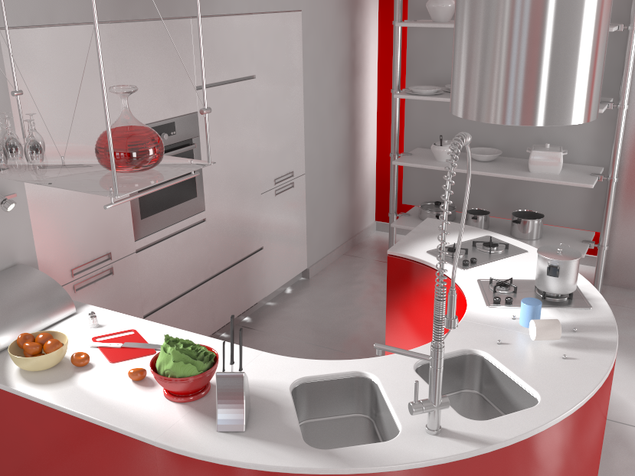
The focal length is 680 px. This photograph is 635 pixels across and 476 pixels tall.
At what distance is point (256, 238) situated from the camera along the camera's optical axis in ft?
15.3

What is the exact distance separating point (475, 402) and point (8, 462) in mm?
1755

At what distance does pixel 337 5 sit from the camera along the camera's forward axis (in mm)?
5149

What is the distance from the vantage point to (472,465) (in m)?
2.03

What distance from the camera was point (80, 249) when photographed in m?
3.31

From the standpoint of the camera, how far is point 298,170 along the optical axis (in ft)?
16.5

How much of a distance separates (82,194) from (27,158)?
3.17 feet

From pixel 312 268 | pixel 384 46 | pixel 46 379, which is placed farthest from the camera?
pixel 384 46

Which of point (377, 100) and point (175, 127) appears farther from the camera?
point (377, 100)

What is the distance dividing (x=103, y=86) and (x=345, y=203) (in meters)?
4.06

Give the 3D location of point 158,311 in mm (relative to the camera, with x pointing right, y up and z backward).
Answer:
(-901, -414, -3884)

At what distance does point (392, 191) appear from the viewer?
18.2ft

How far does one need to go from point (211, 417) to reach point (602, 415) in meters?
1.43

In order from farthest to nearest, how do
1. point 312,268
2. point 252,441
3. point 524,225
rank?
point 312,268 → point 524,225 → point 252,441

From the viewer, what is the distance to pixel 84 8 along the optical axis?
10.2 ft

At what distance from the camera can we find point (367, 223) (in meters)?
6.29

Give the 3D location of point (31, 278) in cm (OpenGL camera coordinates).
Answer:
(-120, -17, -290)

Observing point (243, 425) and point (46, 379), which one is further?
point (46, 379)

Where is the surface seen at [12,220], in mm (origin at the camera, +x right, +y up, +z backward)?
(-1302, 74, -2954)

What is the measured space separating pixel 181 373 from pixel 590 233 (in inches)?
152

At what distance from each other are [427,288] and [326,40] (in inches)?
95.9

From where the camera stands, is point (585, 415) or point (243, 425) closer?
point (243, 425)

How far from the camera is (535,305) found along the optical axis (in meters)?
2.65
